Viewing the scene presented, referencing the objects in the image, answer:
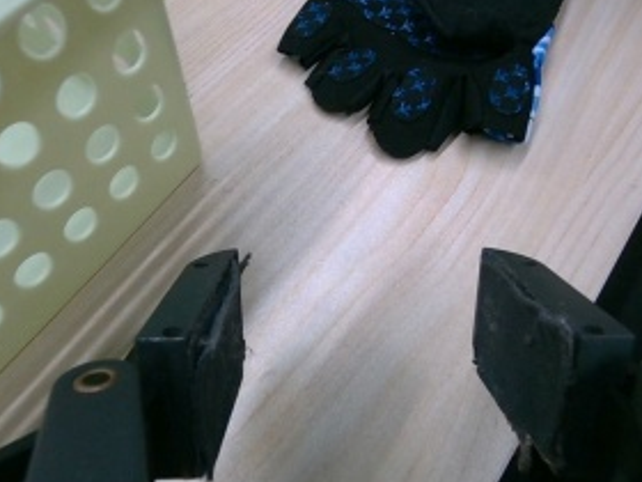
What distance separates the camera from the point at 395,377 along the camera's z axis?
125 mm

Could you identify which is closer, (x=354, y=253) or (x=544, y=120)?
(x=354, y=253)

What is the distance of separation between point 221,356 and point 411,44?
135 millimetres

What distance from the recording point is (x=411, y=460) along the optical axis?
0.116 metres

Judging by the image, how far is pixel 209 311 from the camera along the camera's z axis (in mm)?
79

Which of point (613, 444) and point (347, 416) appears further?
point (347, 416)

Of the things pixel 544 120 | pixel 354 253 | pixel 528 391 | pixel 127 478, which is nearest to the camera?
pixel 127 478

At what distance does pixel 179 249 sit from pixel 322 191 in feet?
0.148

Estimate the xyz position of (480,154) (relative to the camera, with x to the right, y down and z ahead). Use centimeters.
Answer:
(5.1, -2.7, 15.9)

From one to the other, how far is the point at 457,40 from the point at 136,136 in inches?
4.36

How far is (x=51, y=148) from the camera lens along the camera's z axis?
98 millimetres

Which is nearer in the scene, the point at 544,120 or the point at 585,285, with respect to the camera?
the point at 585,285

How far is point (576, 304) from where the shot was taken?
0.247 ft

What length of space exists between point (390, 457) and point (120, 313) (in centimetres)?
7.9

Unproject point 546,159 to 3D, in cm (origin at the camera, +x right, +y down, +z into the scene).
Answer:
(7.2, -2.6, 15.8)

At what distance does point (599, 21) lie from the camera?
18.9 centimetres

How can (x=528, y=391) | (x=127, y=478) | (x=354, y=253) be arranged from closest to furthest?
(x=127, y=478), (x=528, y=391), (x=354, y=253)

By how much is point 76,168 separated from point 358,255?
0.075 meters

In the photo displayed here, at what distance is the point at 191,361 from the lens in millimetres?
68

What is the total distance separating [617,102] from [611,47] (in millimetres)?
28

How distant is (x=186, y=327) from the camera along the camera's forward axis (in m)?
0.070

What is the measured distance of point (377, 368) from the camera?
0.414 ft

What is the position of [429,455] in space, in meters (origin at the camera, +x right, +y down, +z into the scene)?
(0.026, 0.051, 0.116)
